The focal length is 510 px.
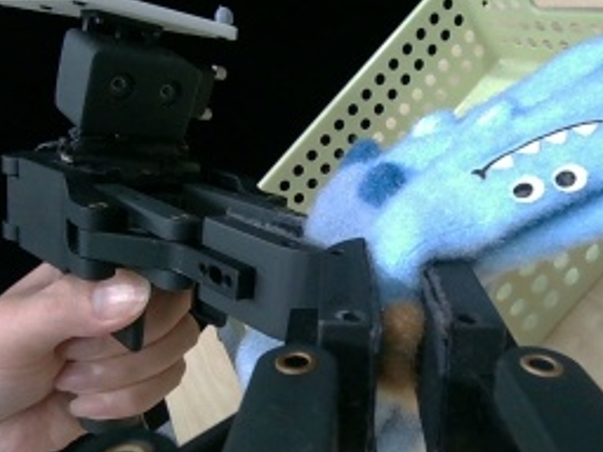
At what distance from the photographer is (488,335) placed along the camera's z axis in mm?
63

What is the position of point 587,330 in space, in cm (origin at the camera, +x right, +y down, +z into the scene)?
(14.0, 5.1, 23.8)

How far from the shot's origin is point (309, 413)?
0.168ft

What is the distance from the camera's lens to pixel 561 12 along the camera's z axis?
1.028ft

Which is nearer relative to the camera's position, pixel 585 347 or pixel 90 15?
pixel 90 15

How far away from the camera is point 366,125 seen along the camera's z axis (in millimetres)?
397

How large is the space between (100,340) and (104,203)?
0.071 meters

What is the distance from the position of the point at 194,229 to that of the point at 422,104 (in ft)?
0.969

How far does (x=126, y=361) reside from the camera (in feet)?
0.673

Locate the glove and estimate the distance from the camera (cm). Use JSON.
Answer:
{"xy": [547, 184], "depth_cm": 8.2}

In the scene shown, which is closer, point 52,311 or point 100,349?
point 52,311

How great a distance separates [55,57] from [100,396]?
29.28 inches

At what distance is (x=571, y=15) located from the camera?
12.13 inches

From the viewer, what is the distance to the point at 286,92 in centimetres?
93.3

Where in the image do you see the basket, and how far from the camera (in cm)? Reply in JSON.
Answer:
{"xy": [427, 67], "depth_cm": 38.4}

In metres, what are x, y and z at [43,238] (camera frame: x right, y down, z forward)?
(-0.083, 0.004, 0.171)

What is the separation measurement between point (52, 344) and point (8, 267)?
834 millimetres

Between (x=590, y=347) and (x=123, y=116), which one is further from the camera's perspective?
(x=590, y=347)

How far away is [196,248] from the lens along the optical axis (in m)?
0.139
